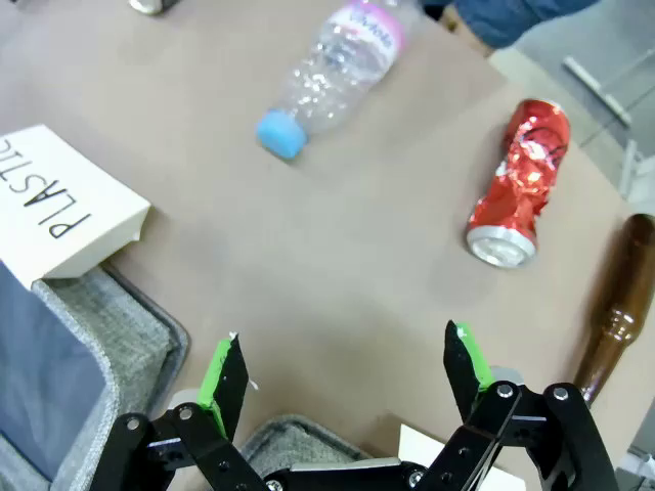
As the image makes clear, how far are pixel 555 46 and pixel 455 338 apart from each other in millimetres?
1892

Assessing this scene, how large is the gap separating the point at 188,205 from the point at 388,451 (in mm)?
229

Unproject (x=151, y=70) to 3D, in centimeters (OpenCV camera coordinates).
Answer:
(-14.2, -14.8, 25.3)

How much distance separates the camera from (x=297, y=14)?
0.272 meters

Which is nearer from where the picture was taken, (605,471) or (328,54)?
(605,471)

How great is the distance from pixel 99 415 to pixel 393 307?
0.644 feet

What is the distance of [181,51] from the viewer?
0.257 m

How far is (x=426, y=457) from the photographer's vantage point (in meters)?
0.204

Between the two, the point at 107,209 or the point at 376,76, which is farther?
the point at 376,76

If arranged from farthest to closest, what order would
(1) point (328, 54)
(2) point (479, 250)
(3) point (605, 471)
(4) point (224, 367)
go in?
1. (2) point (479, 250)
2. (1) point (328, 54)
3. (4) point (224, 367)
4. (3) point (605, 471)

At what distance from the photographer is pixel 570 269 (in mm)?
279

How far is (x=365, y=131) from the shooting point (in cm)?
26.8

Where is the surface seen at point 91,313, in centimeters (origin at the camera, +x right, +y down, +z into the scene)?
(-12.5, 3.2, 16.9)

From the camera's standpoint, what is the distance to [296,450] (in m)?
0.205

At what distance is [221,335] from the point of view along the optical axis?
0.794 feet

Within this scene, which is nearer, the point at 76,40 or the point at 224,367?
the point at 224,367

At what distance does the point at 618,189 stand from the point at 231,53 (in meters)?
1.818

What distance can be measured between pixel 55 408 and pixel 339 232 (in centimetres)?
25.9

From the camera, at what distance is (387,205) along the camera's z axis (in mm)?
264

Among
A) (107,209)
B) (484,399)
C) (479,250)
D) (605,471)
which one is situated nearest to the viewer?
(605,471)

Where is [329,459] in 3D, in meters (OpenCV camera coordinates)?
(0.001, 0.129, 0.207)

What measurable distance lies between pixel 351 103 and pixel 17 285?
11.46 inches

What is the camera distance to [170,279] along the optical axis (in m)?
0.241
